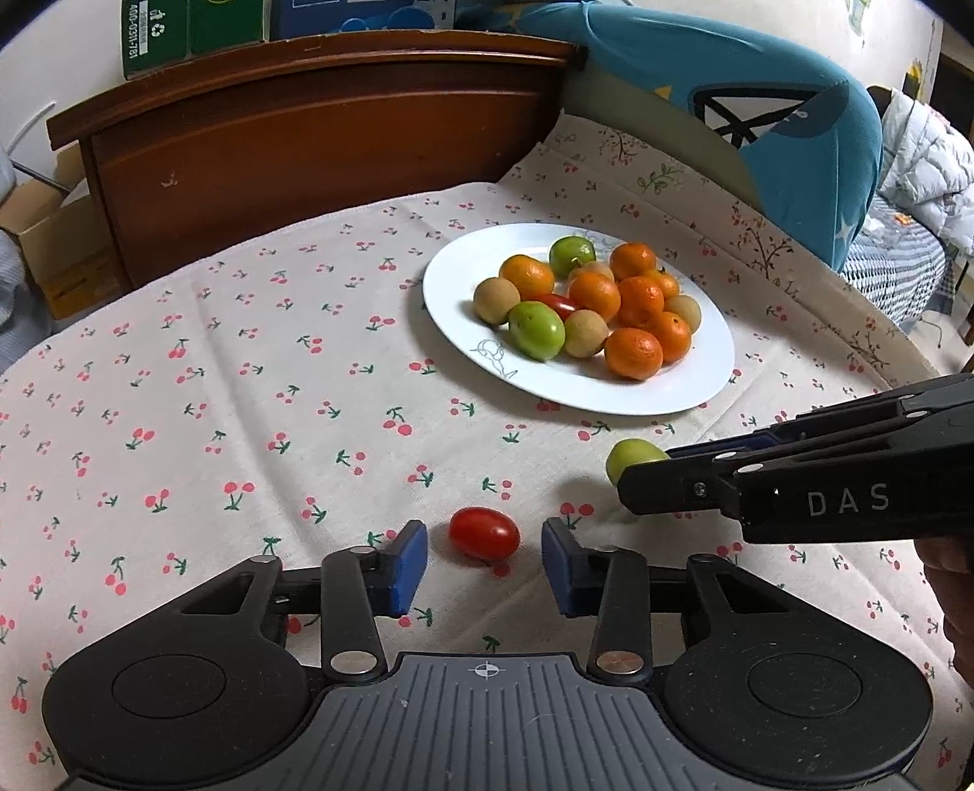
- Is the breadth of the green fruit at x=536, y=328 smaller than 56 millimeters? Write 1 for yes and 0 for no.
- 1
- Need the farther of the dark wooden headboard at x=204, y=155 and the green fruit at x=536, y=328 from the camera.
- the dark wooden headboard
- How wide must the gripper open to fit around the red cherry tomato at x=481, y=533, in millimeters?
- approximately 19 millimeters
